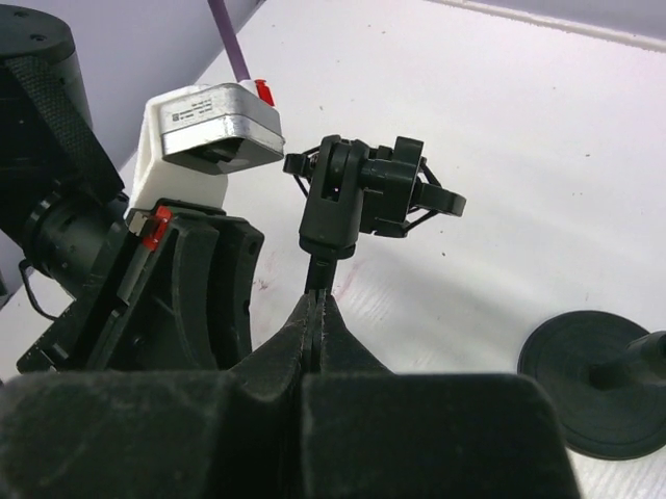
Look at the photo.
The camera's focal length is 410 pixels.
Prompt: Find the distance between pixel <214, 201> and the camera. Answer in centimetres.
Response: About 20.7 cm.

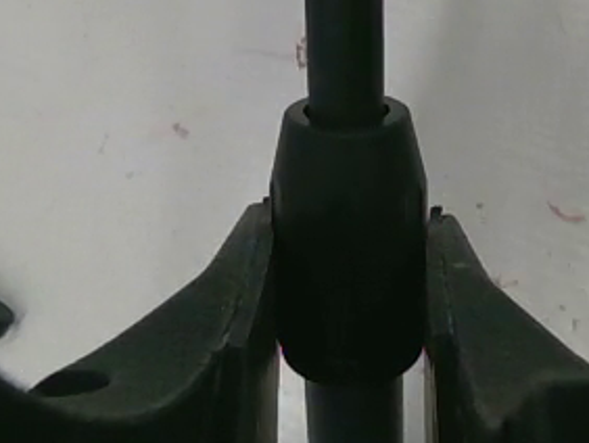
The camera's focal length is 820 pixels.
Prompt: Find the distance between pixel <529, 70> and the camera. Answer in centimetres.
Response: About 24.1 cm.

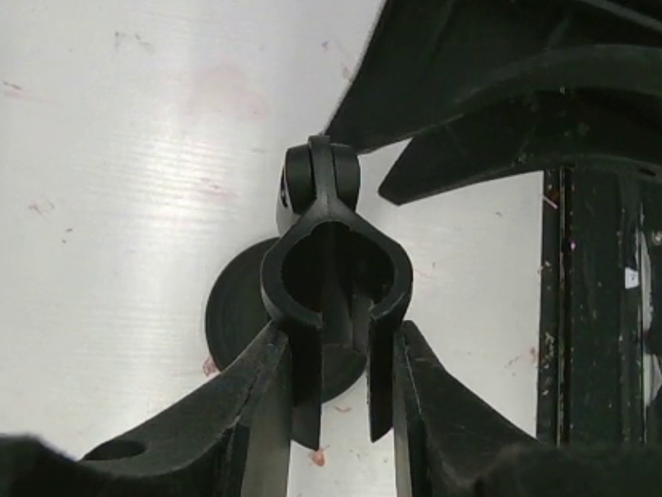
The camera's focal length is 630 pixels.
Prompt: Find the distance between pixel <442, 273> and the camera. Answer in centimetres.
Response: About 45.4 cm.

